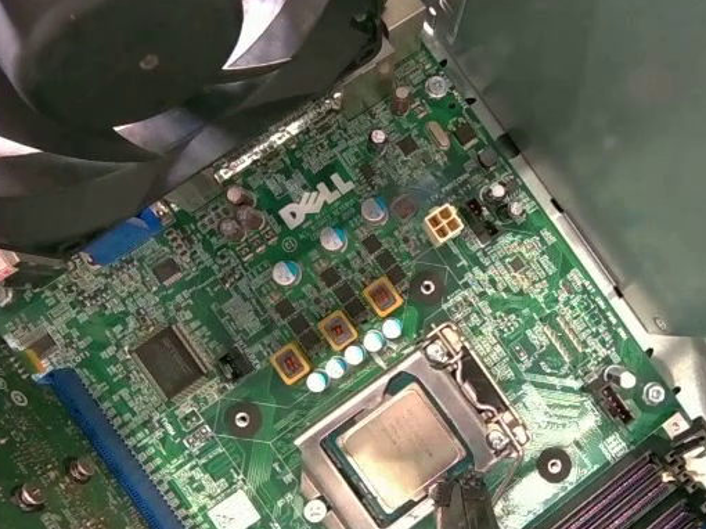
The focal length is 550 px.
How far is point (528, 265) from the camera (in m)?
0.193
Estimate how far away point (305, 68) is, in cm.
13.1
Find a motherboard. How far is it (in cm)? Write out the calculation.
Pixel: (352, 326)
Edges: (132, 498), (558, 231)
Apparent span = √((558 - 132)² + (498 - 231)²) = 503 px
True span ≈ 16.3 cm
Distance from the camera = focal length × true span / apparent span = 550 × 16.3 / 503 = 17.8 cm
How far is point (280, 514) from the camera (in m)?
0.179
